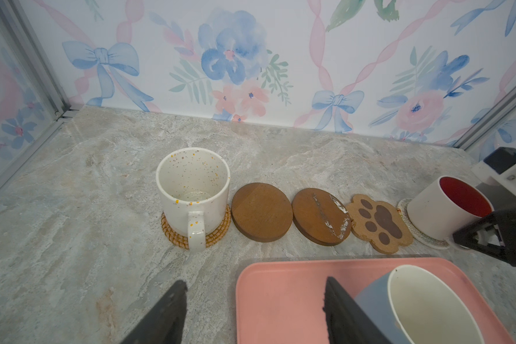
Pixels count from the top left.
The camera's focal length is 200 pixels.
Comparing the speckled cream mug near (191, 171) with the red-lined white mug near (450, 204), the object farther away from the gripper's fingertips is the red-lined white mug.
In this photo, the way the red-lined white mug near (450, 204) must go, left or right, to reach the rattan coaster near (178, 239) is left.
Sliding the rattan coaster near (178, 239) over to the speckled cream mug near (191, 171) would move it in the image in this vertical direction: up.
